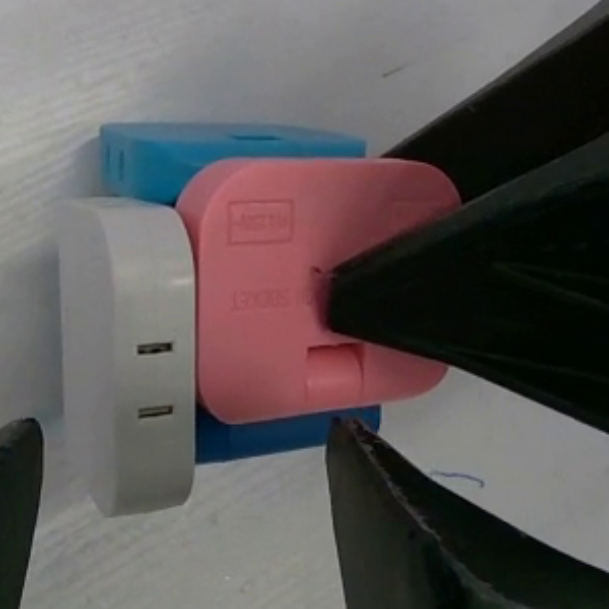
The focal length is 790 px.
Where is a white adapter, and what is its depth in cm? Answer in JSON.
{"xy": [124, 358], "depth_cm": 14.8}
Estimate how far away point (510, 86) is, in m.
0.18
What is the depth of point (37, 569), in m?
0.22
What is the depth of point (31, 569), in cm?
22.2
